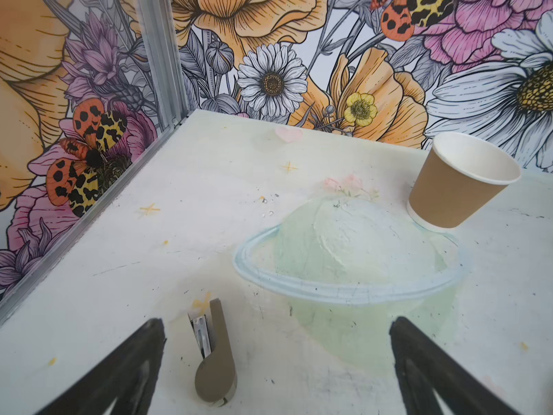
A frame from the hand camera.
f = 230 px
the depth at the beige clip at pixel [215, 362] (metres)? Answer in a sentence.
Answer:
The distance from the camera to the beige clip at pixel [215, 362] is 0.166 m.
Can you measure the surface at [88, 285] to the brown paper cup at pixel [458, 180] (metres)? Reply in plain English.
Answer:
Straight-line distance, the surface at [88, 285] to the brown paper cup at pixel [458, 180]: 0.372 m.
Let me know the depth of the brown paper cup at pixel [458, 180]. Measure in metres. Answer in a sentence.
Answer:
Measured from the camera, the brown paper cup at pixel [458, 180] is 0.238 m away.
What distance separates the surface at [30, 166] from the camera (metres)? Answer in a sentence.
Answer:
Seen from the camera, the surface at [30, 166] lies at a depth of 0.247 m.
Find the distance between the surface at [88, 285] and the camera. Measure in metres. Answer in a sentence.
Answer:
Relative to the camera, the surface at [88, 285] sits at a depth of 0.218 m.
